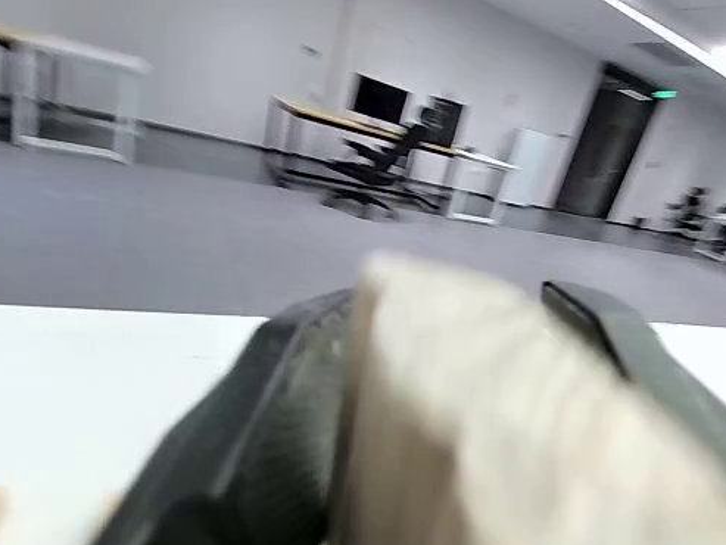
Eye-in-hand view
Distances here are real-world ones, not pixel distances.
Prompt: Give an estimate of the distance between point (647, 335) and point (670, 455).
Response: Roughly 2.2 centimetres

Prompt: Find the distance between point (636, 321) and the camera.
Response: Roughly 7.0 centimetres

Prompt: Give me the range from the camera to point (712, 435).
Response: Roughly 5.4 centimetres

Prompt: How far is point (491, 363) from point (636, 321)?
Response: Roughly 2.7 centimetres

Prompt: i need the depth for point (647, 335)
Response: Roughly 6.8 centimetres

